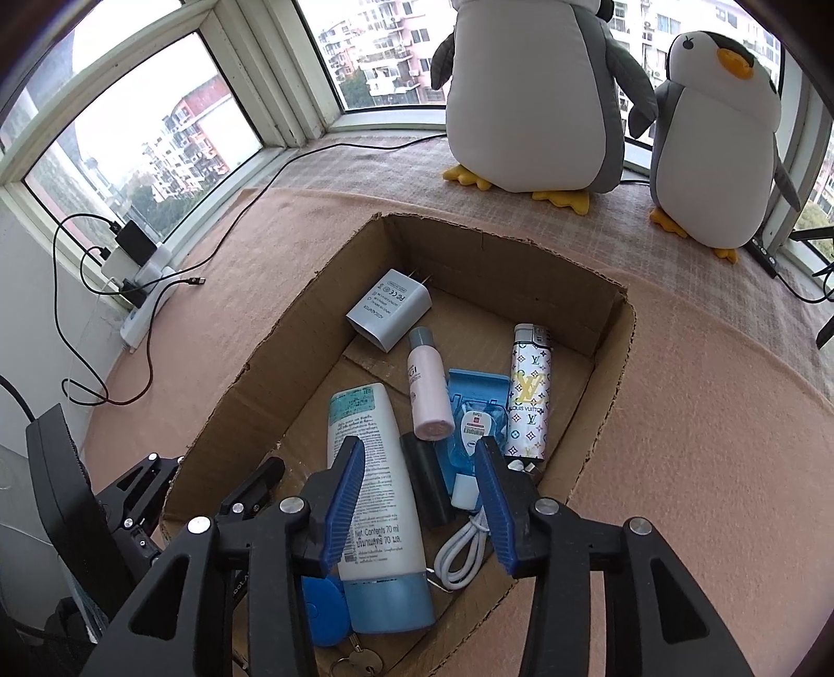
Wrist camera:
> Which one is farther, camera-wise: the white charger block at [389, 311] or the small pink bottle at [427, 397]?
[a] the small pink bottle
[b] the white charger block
[b] the white charger block
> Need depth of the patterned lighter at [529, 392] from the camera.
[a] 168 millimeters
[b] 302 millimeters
[a] 168 millimeters
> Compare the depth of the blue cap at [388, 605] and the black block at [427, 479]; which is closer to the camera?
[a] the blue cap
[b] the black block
[a] the blue cap
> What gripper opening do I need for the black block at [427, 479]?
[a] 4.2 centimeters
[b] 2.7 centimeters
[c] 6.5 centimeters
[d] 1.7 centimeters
[d] 1.7 centimeters
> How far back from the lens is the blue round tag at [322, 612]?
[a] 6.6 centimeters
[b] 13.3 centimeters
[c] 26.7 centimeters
[b] 13.3 centimeters
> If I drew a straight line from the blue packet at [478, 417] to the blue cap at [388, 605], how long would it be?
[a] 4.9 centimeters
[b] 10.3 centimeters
[b] 10.3 centimeters
